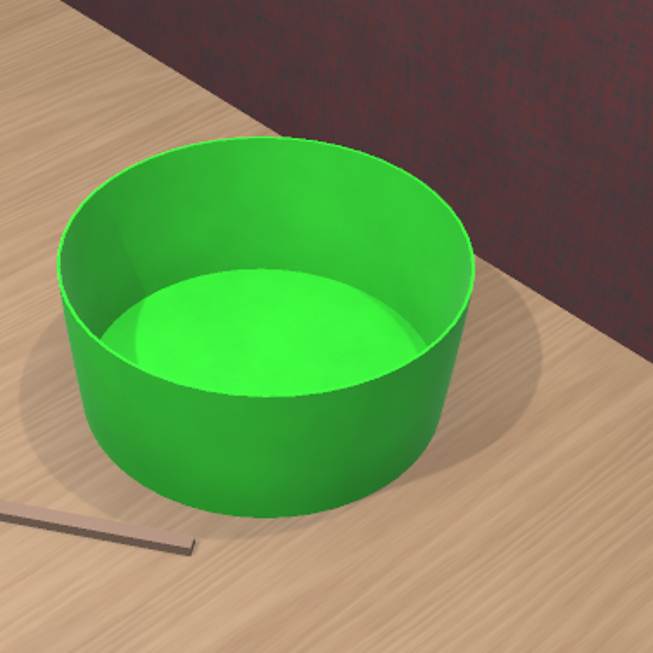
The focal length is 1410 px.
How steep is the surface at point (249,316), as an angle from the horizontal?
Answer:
0 degrees
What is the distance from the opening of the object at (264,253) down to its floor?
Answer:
0.089 metres
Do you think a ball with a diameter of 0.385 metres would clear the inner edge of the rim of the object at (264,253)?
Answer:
No
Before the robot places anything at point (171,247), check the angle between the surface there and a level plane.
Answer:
86 degrees
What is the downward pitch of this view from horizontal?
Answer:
41 degrees
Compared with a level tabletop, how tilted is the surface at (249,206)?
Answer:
86 degrees
